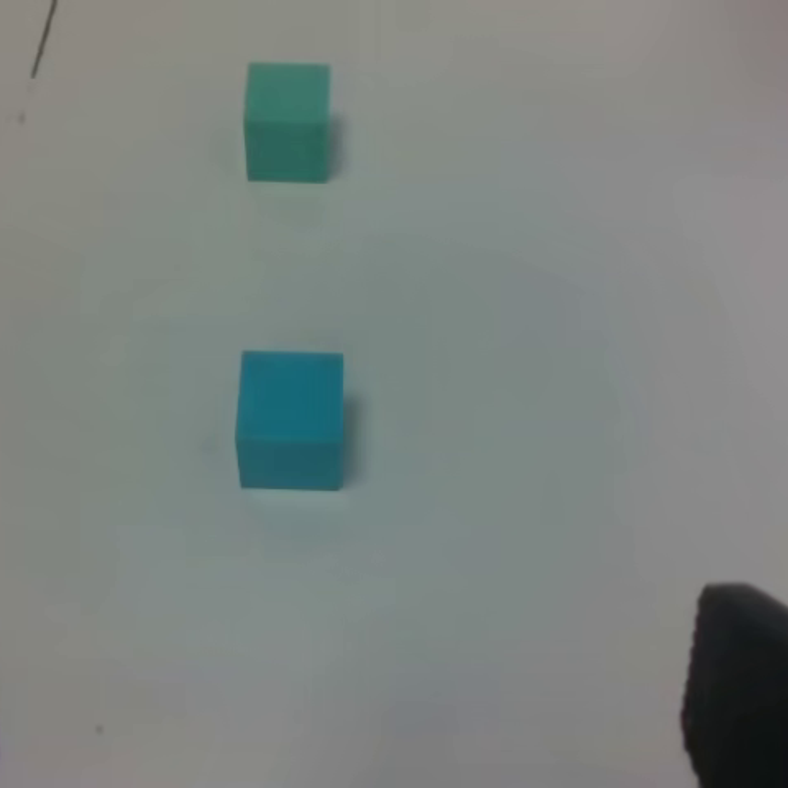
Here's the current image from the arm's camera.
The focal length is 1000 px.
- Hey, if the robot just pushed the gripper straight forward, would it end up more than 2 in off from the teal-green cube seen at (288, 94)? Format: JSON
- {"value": false}
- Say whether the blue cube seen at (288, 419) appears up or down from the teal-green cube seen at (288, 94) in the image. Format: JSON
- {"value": "down"}
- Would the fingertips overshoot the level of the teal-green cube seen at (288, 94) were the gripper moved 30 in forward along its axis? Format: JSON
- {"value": true}
